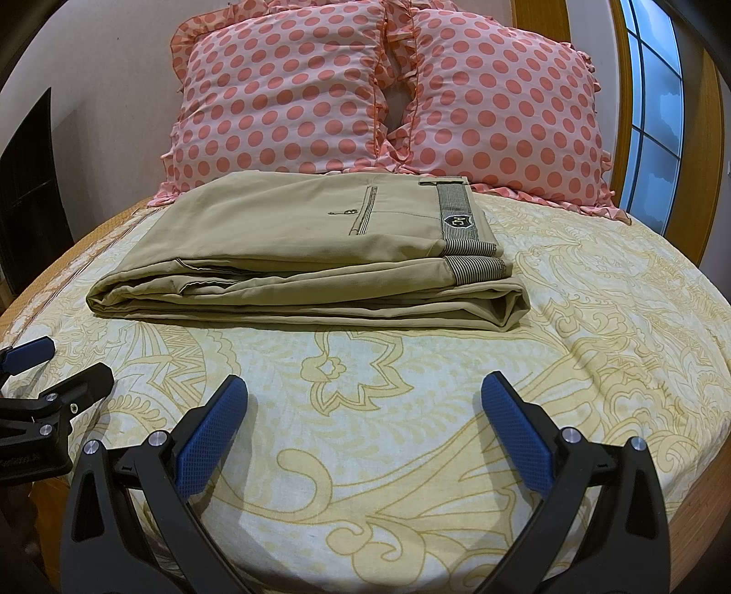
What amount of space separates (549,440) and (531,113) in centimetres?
47.1

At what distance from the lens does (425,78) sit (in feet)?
1.216

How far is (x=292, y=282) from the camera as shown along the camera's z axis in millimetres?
139

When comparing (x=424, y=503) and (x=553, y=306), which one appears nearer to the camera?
(x=424, y=503)

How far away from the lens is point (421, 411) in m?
0.104

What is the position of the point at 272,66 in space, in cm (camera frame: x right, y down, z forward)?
(-16.2, -40.6, 35.0)

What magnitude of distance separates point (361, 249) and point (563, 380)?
126 mm

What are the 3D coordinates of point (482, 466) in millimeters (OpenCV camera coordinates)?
(43, 61, 82)

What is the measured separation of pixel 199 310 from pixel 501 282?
0.172 metres

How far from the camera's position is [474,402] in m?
0.106

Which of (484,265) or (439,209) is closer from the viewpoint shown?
(484,265)

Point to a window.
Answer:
(654,105)

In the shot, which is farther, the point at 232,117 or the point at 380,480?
the point at 232,117

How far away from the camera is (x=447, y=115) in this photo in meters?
0.366

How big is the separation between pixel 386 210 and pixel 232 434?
0.675 feet

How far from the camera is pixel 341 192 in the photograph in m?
0.273

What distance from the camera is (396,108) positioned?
45.8cm

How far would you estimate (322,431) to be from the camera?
0.098 m
